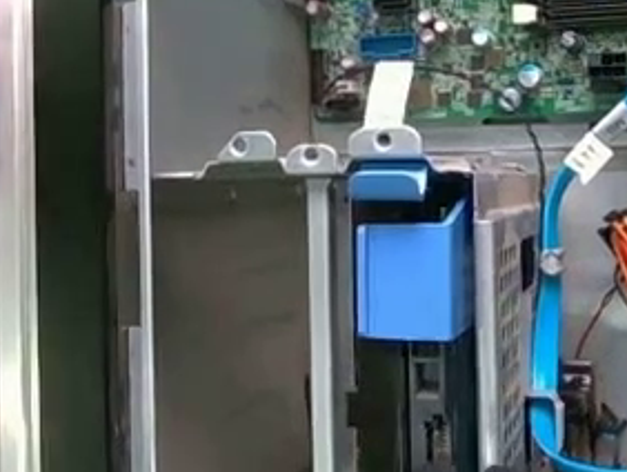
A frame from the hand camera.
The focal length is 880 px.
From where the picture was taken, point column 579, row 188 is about 325 mm away.
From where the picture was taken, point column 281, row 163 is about 213 mm away.
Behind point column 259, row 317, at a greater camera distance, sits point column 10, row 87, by 108 mm.
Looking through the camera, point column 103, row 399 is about 213 mm away.
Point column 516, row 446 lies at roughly 235 mm from the camera.
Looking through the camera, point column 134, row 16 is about 211 mm away.
